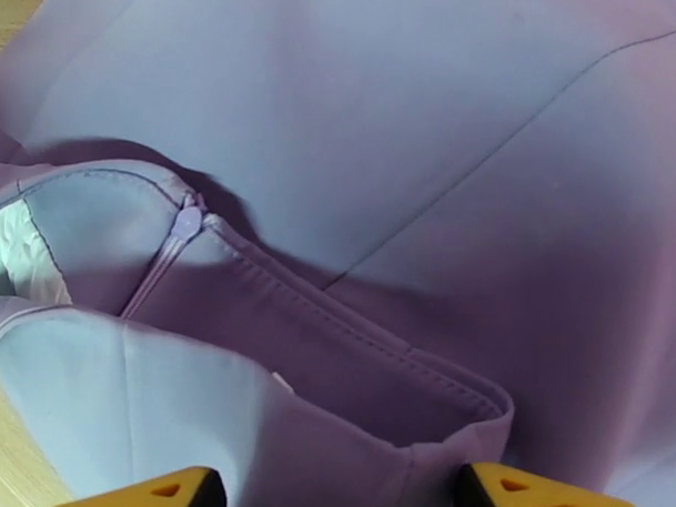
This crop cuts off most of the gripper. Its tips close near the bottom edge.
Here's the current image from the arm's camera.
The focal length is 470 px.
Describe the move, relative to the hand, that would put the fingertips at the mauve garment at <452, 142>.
0.032 m to the right, then 0.055 m up, then 0.075 m forward.

